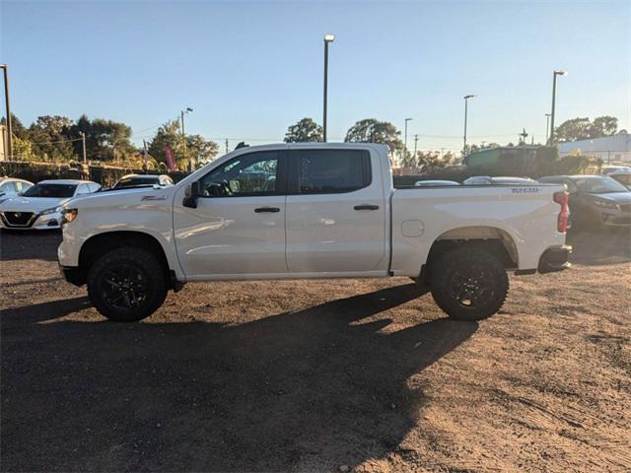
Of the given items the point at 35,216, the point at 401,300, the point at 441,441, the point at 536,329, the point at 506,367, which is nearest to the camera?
the point at 441,441

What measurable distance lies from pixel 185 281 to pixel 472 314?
319cm

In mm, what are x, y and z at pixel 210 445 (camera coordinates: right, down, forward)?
(-648, 1294, 2904)

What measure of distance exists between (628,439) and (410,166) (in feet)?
197

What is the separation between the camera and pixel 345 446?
9.53ft

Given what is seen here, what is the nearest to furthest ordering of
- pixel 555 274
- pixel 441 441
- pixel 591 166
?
pixel 441 441 < pixel 555 274 < pixel 591 166

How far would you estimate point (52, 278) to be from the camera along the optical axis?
7430 mm

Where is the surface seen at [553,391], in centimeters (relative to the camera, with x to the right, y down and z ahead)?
(185, 120, 365)

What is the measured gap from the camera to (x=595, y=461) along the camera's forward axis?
2762mm

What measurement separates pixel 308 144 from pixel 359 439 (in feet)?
10.8

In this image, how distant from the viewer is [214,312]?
5637 millimetres

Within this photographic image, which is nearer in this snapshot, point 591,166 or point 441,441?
point 441,441

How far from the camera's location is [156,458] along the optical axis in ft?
9.11

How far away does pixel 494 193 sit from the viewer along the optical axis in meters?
5.12

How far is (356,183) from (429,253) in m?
1.15

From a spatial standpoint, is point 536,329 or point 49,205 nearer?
point 536,329

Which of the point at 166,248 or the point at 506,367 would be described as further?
the point at 166,248

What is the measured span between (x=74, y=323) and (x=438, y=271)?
407cm

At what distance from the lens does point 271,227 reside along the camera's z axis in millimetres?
5059

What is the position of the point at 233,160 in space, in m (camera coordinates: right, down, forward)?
(-0.90, -0.84, 5.16)

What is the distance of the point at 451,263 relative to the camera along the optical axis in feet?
16.9

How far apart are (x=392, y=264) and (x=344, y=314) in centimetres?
88

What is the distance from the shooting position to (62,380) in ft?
12.5
